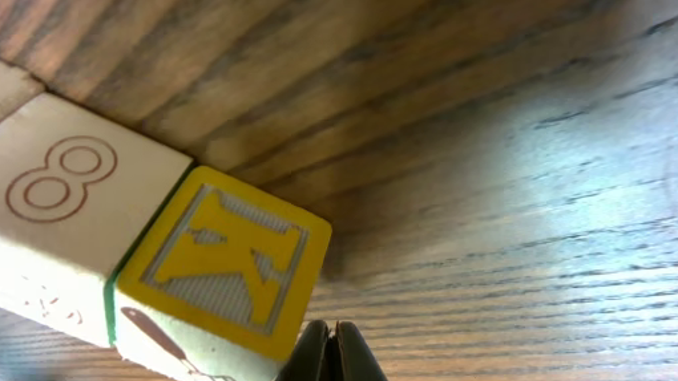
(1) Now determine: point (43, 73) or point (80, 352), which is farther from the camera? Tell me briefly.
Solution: Point (80, 352), I'd say.
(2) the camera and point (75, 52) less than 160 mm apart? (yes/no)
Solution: Yes.
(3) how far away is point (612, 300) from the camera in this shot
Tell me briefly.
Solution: It's roughly 85 mm from the lens.
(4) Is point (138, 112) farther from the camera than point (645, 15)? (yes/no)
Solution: Yes.
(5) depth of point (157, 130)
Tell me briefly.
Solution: Estimated at 81 mm.
